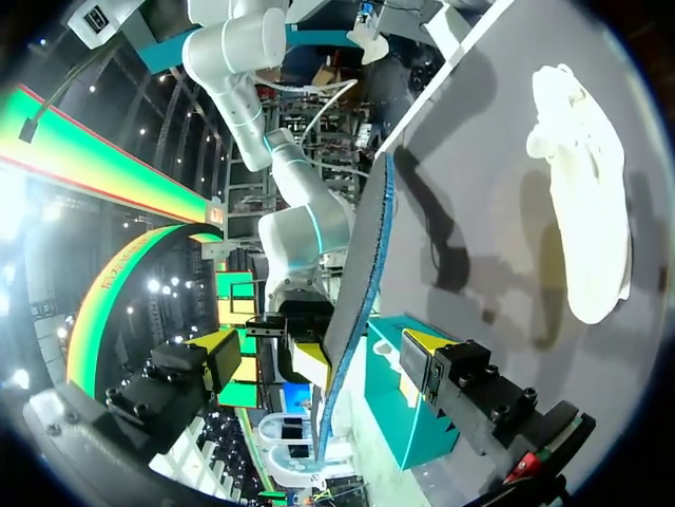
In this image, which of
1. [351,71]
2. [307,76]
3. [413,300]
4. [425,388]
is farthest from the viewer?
[307,76]

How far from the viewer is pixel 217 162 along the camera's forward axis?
6.141 metres

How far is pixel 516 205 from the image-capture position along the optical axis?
256 mm

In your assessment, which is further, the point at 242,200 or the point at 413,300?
the point at 242,200

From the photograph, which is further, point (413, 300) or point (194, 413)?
point (413, 300)

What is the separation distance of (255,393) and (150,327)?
153.97 inches

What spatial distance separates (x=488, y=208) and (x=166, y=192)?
212.86 inches

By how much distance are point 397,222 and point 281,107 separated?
2318 mm

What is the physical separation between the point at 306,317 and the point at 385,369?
23.00 inches

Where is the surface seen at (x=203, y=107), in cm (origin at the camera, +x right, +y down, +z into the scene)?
(-382.2, -437.0, 483.8)

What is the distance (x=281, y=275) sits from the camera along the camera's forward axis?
335 millimetres

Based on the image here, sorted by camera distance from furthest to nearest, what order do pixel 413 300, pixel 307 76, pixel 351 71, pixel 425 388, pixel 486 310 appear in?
1. pixel 307 76
2. pixel 351 71
3. pixel 413 300
4. pixel 486 310
5. pixel 425 388

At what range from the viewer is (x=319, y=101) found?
226.2cm

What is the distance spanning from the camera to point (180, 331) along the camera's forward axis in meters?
4.911

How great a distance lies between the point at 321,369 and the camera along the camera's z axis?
13.4cm

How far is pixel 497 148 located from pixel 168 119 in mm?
6246

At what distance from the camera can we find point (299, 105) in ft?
7.297

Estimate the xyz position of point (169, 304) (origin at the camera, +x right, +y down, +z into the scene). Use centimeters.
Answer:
(-414.4, 133.6, 455.0)

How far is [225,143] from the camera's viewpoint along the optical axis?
605.6 centimetres

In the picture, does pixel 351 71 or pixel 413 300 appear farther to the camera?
pixel 351 71

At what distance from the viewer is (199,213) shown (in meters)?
5.216

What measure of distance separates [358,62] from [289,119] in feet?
5.979

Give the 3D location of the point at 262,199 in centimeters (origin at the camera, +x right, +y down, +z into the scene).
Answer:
(-70.3, -55.3, 218.8)
